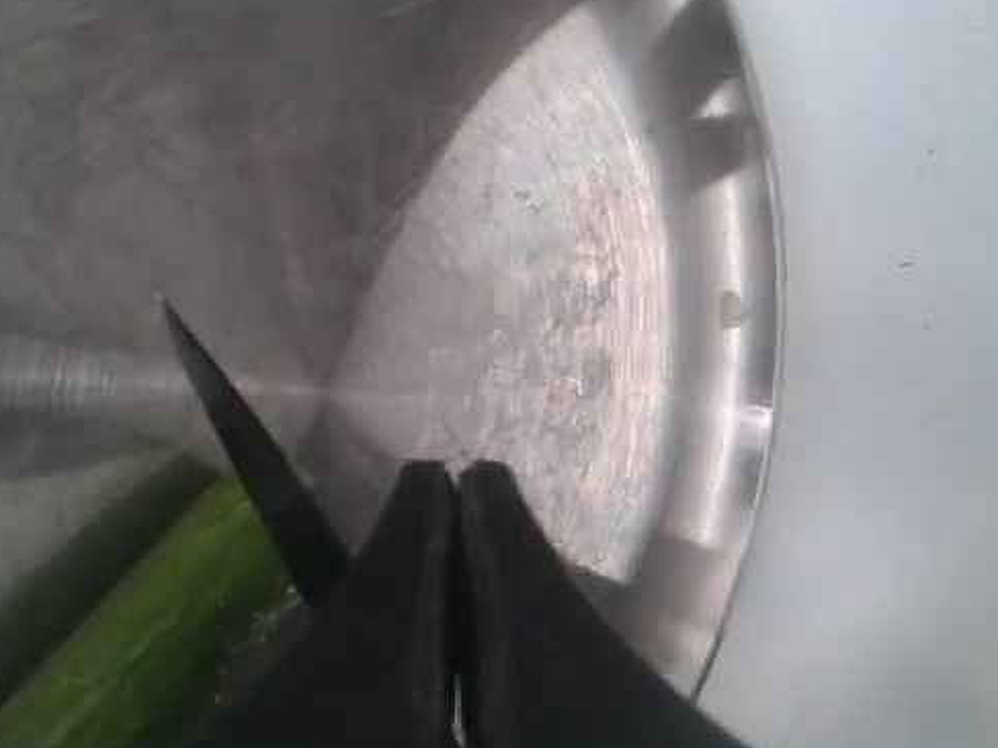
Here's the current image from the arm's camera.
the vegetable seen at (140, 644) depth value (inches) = 5.9
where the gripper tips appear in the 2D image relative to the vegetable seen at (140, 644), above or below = above
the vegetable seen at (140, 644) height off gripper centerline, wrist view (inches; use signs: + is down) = 1.3
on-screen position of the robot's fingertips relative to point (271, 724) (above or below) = above
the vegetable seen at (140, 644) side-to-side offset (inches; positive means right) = -1.8
